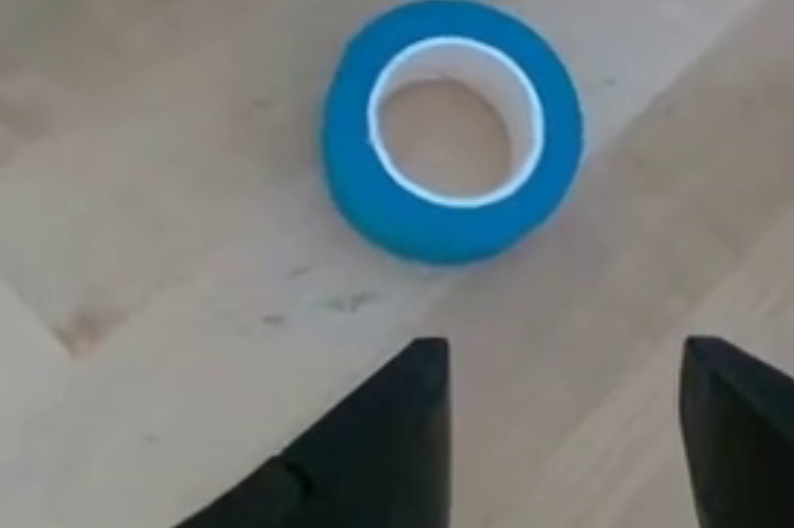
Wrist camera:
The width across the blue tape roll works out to 6 centimetres.
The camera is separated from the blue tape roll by 23 centimetres.
